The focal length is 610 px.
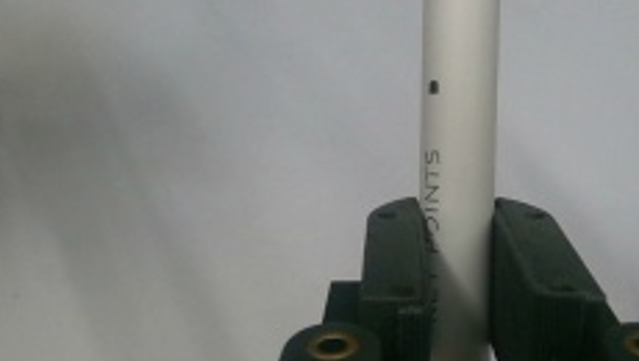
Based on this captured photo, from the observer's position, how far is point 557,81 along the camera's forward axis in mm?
281

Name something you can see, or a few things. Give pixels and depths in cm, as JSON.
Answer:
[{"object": "white pen", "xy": [457, 156], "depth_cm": 8.2}]

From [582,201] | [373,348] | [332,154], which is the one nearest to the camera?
[373,348]

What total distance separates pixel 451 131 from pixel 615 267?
7.01 inches

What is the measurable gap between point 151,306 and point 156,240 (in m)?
0.03

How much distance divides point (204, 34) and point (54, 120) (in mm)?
84

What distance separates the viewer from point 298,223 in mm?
254

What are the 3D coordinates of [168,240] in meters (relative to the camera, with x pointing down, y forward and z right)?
(0.025, 0.257, -0.061)

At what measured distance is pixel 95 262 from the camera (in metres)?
0.26

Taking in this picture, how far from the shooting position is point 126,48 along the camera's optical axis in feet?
1.06

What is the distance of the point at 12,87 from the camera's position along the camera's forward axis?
0.32 metres

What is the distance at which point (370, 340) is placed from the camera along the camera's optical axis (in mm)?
66

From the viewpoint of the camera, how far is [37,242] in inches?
10.40

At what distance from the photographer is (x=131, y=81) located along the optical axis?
1.018 ft

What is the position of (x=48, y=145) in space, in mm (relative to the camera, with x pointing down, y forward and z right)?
(-15, 293, -122)

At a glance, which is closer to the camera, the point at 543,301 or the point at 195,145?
the point at 543,301

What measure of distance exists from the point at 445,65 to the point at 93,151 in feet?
0.78

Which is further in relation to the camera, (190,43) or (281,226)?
(190,43)
